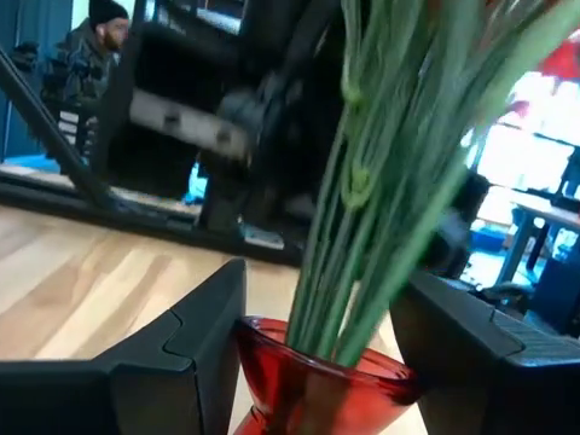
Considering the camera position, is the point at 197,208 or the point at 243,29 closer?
the point at 243,29

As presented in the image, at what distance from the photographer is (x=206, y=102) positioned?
0.479ft

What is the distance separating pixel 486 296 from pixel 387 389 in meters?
0.50

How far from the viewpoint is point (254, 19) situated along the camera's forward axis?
14.2 centimetres

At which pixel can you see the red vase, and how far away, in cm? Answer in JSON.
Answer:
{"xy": [323, 381], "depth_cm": 7.8}

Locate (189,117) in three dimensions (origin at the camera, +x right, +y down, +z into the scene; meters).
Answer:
(-0.037, -0.037, 0.145)

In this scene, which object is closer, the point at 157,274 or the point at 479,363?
the point at 479,363

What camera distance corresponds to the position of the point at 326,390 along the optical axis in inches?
3.10

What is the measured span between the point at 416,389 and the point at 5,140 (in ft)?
10.35

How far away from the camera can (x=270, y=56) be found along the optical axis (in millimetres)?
142

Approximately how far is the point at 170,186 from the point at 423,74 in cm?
10.4

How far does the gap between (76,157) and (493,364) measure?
488mm

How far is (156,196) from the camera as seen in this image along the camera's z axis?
15.2 cm

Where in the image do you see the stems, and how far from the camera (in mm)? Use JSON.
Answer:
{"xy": [389, 195], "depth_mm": 88}

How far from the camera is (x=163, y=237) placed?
0.47 meters

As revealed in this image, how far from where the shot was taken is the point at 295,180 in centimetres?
14.3

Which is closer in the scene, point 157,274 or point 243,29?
point 243,29

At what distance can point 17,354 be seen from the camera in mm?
237

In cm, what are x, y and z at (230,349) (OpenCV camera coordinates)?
(-1.2, 2.7, 8.1)
